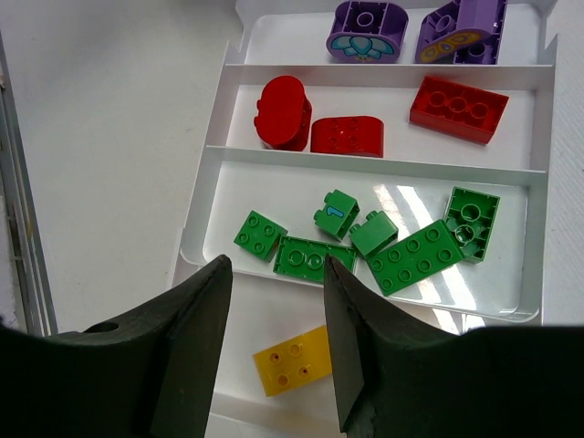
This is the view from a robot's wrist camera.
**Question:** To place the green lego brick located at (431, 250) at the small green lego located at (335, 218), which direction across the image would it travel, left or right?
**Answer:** left

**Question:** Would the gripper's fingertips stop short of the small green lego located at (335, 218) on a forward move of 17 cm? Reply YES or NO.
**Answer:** NO

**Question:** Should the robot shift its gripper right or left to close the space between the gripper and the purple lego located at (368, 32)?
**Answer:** right

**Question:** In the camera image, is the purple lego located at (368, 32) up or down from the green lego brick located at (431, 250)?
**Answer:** up

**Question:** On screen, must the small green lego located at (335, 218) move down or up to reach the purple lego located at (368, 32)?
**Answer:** up

